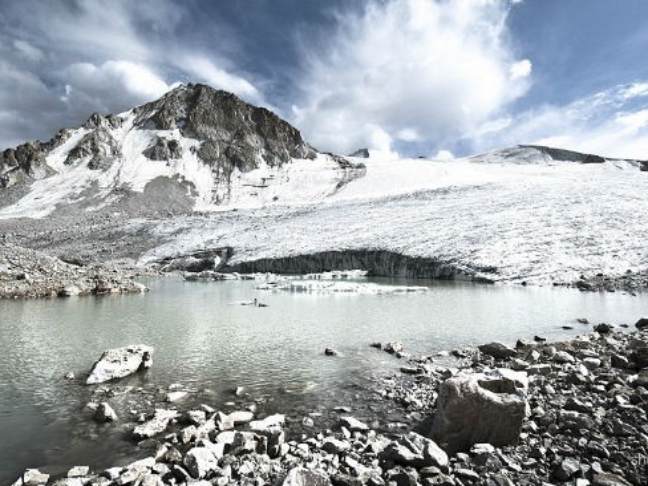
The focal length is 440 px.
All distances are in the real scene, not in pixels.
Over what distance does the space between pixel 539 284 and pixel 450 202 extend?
31.1m

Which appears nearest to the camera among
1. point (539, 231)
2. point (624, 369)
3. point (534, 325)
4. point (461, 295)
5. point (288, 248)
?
point (624, 369)

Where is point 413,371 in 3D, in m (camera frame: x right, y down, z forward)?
(2.12, 3.03, 10.46)

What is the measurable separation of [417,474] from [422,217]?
53.4 metres

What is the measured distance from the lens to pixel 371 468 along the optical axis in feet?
18.1

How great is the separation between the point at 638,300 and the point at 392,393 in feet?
69.8

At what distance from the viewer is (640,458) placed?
532 centimetres

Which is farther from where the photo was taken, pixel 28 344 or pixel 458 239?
pixel 458 239

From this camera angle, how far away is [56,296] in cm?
2544

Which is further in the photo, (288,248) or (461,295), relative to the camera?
(288,248)

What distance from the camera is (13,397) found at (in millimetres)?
8763

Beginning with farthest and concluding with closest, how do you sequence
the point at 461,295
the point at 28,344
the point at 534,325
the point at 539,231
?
1. the point at 539,231
2. the point at 461,295
3. the point at 534,325
4. the point at 28,344

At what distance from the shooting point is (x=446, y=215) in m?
55.0

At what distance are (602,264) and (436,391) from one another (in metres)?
31.5

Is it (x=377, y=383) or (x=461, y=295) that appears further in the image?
(x=461, y=295)

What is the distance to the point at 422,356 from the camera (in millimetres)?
12048

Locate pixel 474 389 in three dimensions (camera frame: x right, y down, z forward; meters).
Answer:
(2.17, 2.11, 6.37)

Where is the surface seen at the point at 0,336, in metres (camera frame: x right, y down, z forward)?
(-10.65, 3.08, 14.48)

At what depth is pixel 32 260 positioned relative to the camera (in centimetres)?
3009

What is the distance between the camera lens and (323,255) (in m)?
51.4

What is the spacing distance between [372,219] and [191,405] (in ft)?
177

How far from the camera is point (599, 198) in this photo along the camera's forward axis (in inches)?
2018

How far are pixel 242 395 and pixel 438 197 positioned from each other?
212 feet
